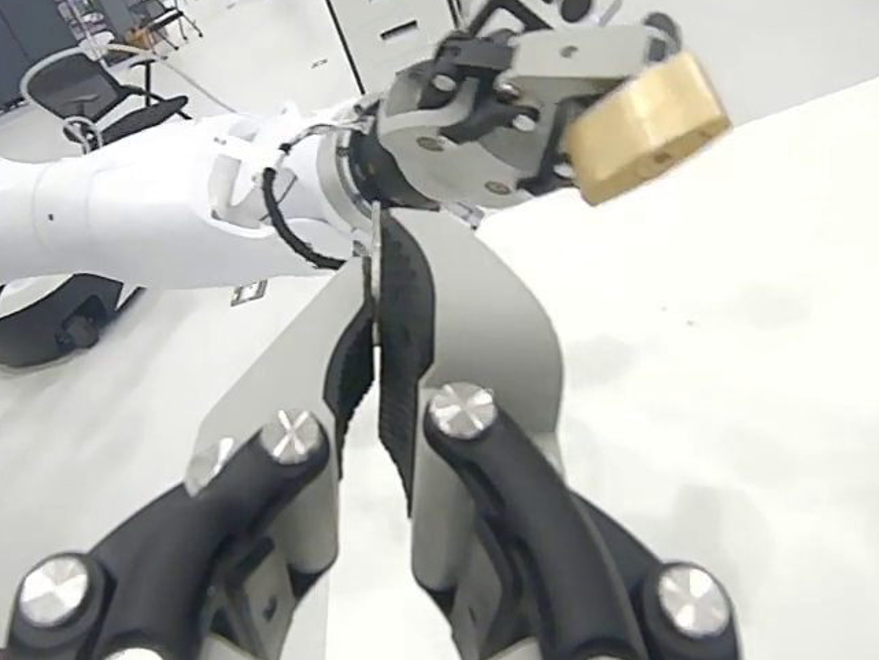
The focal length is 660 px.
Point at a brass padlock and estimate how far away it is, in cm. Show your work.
Location: (664, 115)
Endpoints: (616, 89), (665, 170)
Apparent size = sqrt((665 - 616)**2 + (170 - 89)**2) = 95 px
Actual size ~ 2.8 cm
Distance = focal length * actual size / apparent size = 660 * 2.8 / 95 = 19.5 cm
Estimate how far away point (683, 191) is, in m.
0.55
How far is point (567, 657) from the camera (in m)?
0.06
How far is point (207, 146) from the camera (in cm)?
37.3
